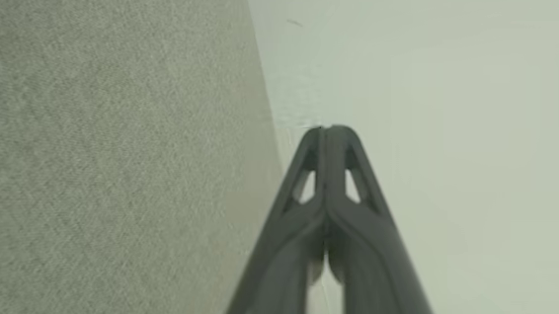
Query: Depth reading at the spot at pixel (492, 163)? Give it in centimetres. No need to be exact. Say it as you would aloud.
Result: sixty-eight centimetres
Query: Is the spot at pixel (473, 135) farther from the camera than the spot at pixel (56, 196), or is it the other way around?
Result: the spot at pixel (473, 135)
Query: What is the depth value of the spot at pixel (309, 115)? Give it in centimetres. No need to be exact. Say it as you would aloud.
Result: sixty-seven centimetres
